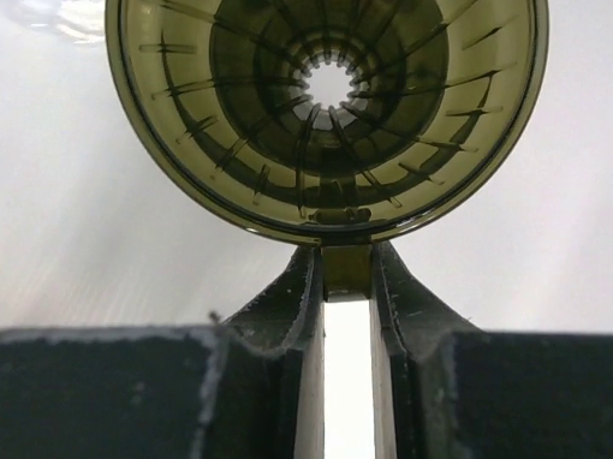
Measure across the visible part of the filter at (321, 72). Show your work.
True size: about 10.3 cm
Opposite edges: (113, 72), (542, 72)
Size in the image = 542 - 113 = 429 px
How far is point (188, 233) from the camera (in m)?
0.261
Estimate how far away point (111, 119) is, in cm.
25.3
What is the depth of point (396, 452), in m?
0.066
